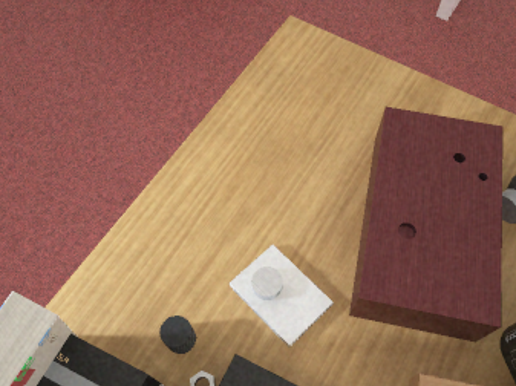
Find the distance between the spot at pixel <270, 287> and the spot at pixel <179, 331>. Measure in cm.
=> Approx. 8cm.
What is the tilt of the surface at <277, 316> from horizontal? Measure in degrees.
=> Approx. 1 deg.
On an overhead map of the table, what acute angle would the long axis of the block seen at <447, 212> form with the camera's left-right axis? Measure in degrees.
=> Approx. 77 deg.
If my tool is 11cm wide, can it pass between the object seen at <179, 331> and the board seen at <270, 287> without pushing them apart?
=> No.
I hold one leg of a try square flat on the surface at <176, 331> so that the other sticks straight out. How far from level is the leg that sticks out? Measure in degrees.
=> Approx. 90 deg.
